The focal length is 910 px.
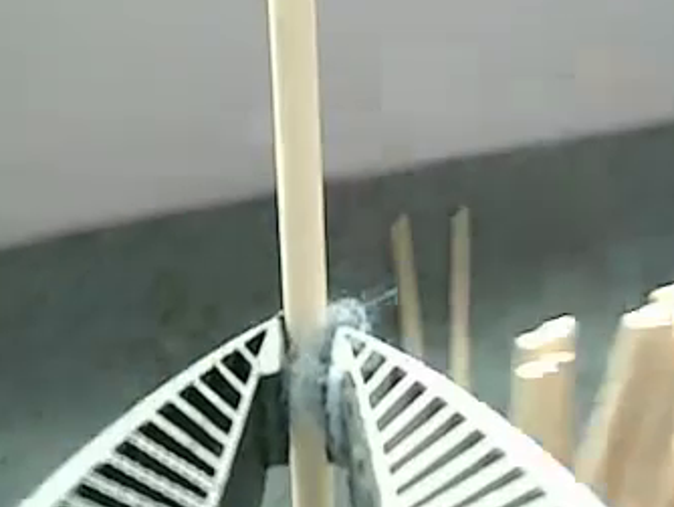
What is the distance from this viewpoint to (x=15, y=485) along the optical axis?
0.401m

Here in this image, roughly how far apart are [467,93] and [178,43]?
0.148m

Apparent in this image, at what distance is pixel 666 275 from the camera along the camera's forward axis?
17.68 inches

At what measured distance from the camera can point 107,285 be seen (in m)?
0.457

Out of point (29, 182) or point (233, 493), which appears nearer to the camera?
point (233, 493)

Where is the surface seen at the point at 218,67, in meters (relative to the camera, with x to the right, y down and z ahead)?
(-0.054, -0.085, 0.414)

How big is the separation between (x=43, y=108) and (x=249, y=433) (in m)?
0.337

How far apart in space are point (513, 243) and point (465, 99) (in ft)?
0.253

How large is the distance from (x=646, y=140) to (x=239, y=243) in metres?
0.228

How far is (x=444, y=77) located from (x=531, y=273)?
10.6cm

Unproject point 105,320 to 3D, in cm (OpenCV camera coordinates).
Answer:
(-11.2, 3.2, 44.6)

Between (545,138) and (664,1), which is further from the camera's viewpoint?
(545,138)

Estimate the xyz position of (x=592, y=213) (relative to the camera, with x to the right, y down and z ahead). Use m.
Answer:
(0.133, -0.021, 0.471)

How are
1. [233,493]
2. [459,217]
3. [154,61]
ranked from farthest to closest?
[459,217] → [154,61] → [233,493]

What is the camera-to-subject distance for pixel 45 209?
1.532 feet

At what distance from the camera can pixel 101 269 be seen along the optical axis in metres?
0.463

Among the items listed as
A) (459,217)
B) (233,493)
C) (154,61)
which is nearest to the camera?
(233,493)

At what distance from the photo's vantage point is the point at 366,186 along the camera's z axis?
19.14 inches

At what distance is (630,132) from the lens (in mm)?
498

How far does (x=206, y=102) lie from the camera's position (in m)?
0.431

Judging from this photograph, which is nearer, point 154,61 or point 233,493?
point 233,493

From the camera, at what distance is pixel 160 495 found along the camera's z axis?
101 mm

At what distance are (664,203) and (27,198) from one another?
327 millimetres
